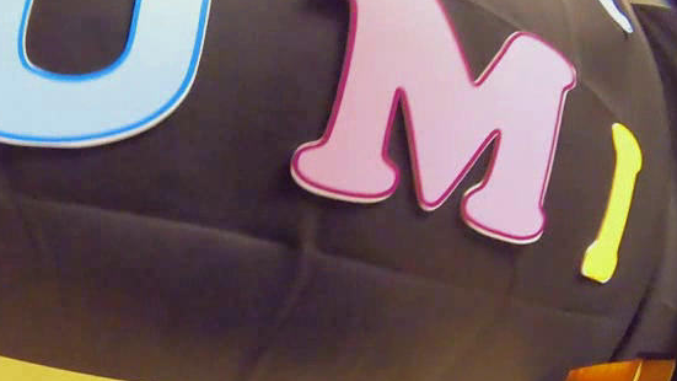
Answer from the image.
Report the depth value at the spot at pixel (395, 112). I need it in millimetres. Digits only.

339

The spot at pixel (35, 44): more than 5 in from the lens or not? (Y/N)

Y

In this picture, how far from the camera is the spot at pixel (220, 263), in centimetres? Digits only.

32.7

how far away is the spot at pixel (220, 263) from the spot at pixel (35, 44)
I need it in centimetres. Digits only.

26.5

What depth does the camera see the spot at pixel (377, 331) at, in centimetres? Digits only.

41.2

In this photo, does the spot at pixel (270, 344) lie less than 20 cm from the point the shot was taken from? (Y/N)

N

